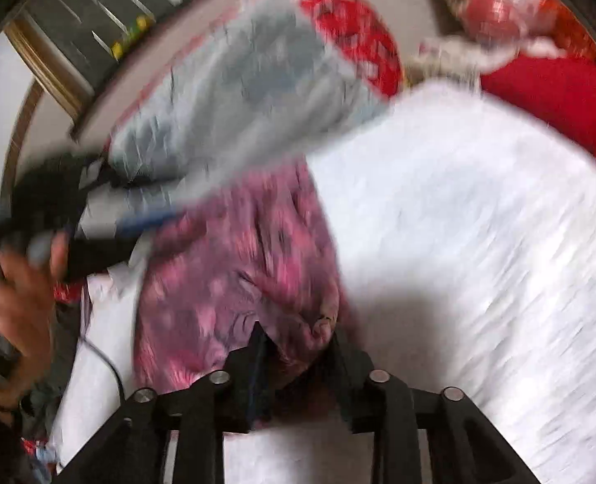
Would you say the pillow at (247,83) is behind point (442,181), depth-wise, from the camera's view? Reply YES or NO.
YES
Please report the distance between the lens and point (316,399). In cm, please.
13 centimetres.
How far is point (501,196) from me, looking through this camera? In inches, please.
5 inches, roughly.
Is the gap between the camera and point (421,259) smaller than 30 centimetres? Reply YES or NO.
YES
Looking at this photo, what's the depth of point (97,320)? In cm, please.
It's 52 centimetres away.
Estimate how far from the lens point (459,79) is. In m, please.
0.36 metres from the camera.
